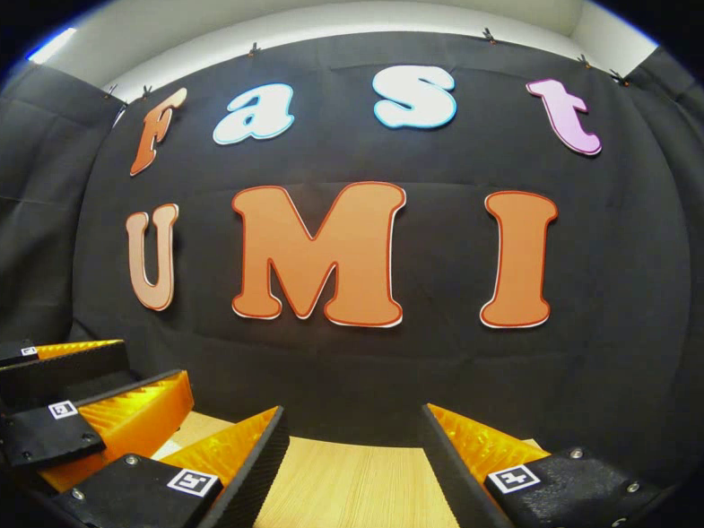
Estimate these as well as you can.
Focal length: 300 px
range to point (235, 197)	586 mm.
3D distance between point (430, 80) and point (235, 197)	554 mm.
sensor-to-point (108, 256) distance	676 mm.
farther object (point (171, 275) | point (438, 262))	Point (171, 275).
point (353, 162) camera depth	551 mm.
